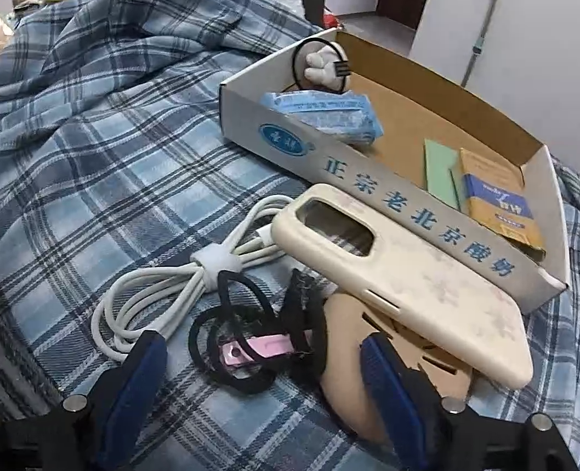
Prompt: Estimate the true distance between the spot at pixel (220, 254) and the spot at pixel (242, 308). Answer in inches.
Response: 1.0 in

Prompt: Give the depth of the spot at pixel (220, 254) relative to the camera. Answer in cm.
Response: 14.8 cm

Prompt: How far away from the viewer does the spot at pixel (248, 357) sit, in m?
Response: 0.125 m

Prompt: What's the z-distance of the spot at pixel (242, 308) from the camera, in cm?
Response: 14.0 cm

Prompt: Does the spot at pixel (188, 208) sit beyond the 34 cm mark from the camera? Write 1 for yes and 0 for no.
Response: 0

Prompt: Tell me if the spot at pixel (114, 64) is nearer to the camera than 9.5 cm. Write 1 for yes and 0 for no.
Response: 0

